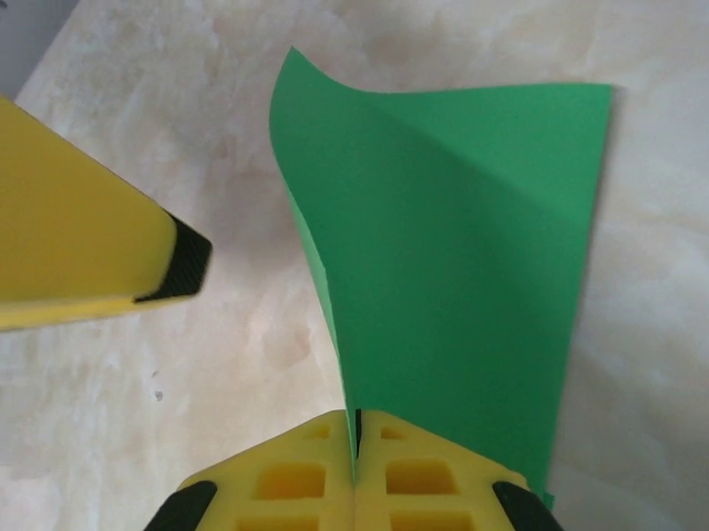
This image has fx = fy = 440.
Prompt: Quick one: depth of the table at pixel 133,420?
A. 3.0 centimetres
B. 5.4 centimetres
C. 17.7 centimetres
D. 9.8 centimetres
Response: C

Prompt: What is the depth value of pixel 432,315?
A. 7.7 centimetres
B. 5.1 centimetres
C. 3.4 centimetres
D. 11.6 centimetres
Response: D

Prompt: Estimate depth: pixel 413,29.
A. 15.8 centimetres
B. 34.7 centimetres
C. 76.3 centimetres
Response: A

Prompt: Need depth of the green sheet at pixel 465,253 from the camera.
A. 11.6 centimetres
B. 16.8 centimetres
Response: A

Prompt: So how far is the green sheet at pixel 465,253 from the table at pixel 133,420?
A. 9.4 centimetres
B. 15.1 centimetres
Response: B

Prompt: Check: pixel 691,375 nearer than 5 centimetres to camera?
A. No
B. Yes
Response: A

